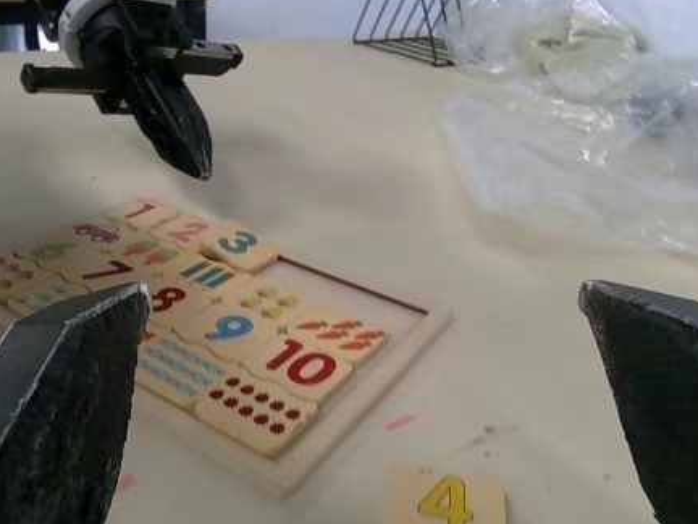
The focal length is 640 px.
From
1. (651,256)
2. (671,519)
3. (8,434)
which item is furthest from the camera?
(651,256)

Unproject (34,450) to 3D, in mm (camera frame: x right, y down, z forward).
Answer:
(-32, 19, 62)

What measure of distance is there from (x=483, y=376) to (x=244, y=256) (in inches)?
5.09

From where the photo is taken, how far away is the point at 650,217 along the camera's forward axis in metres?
0.389

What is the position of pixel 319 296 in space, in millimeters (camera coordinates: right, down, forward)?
(-14, 16, 292)

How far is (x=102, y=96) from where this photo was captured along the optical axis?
344 mm

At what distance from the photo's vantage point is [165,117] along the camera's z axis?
0.323 m

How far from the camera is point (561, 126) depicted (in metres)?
0.536

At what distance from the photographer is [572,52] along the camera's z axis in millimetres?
670

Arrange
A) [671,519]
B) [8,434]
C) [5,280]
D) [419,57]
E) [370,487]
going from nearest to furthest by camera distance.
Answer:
[8,434] → [671,519] → [370,487] → [5,280] → [419,57]

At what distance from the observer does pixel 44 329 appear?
72mm

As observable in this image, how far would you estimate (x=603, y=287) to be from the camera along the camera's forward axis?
3.81 inches

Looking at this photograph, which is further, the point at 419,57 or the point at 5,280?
the point at 419,57

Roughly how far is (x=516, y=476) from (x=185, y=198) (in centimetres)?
25.6

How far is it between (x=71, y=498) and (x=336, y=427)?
5.99 inches

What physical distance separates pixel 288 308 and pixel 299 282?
28 millimetres

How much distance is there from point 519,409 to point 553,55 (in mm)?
537

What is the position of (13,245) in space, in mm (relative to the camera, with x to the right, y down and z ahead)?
(-171, -9, 311)

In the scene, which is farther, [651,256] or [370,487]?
[651,256]

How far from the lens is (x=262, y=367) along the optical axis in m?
0.235

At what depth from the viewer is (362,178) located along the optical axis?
0.435 m

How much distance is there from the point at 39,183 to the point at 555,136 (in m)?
0.384

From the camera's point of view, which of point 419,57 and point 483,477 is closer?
point 483,477
